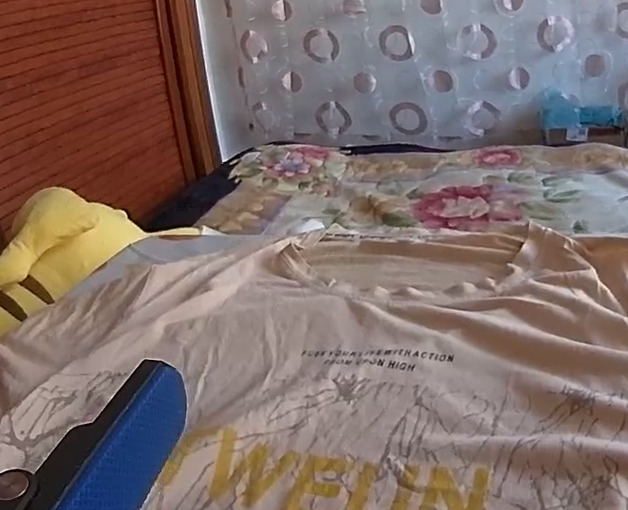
<question>Along the viewing direction, how far away is the peach T-shirt near column 424, row 408, in centimeters?</question>
<answer>29.1 centimeters.</answer>
<question>Along the viewing direction, how far away is point column 508, row 324, in centimeters?</question>
<answer>33.1 centimeters.</answer>
<question>Along the viewing direction, how far away is point column 210, row 442, in centimeters?</question>
<answer>29.5 centimeters.</answer>
<question>Along the viewing direction, how far away is point column 74, row 389, in centimeters?</question>
<answer>35.8 centimeters.</answer>
<question>Along the viewing direction, how far away is point column 297, row 197, in centimeters?</question>
<answer>131.4 centimeters.</answer>
<question>Along the viewing direction, how far away is point column 303, row 114, in centimeters?</question>
<answer>223.6 centimeters.</answer>
<question>Which is the far one, point column 379, row 468 or point column 511, row 131?</question>
<answer>Point column 511, row 131.</answer>
<question>How far do you reckon point column 303, row 114 is from the peach T-shirt near column 424, row 408, in centimeters?</question>
<answer>205.6 centimeters.</answer>
